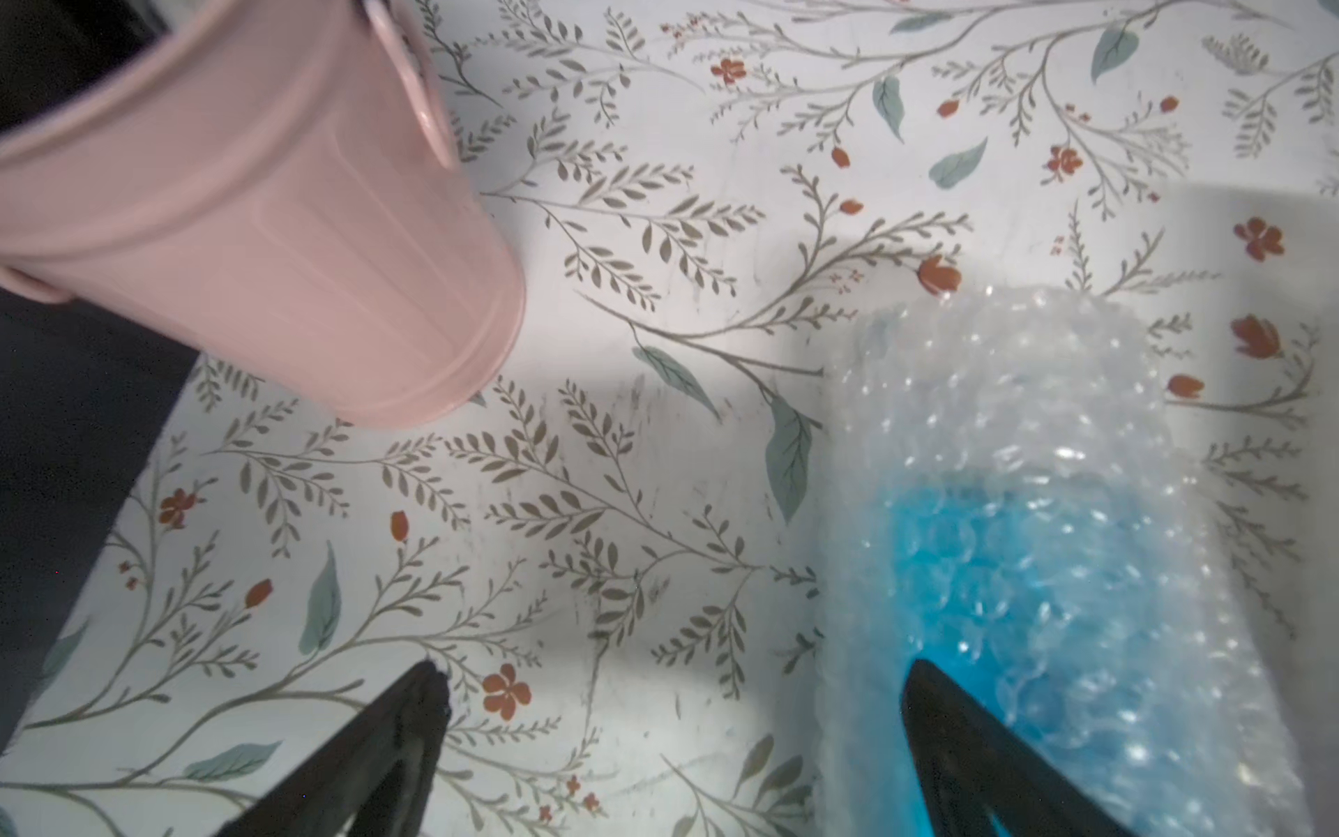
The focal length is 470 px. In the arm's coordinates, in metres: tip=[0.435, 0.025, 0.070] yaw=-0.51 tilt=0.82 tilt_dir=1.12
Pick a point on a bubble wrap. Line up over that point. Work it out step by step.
Bubble wrap: at (1015, 538)
Going straight down, the gripper lands at: (680, 655)
Error right in the image ≈ 0.070 m
Error up in the image ≈ 0.026 m
Image right, in the arm's axes = (cos(yaw), sin(yaw)) = (cos(-0.51), sin(-0.51)) = (0.873, -0.488)
Image up, in the arm's axes = (-sin(yaw), cos(yaw)) = (0.488, 0.873)
Move = error right × image right + error up × image up = 0.070 × (0.873, -0.488) + 0.026 × (0.488, 0.873) = (0.074, -0.011) m
New position = tip + move = (0.435, 0.025) + (0.074, -0.011) = (0.509, 0.014) m
Length of the move = √(0.074² + (-0.011)²) = 0.075 m
Lined up to begin with (within 0.02 m)? 0.075 ≥ 0.02, so no
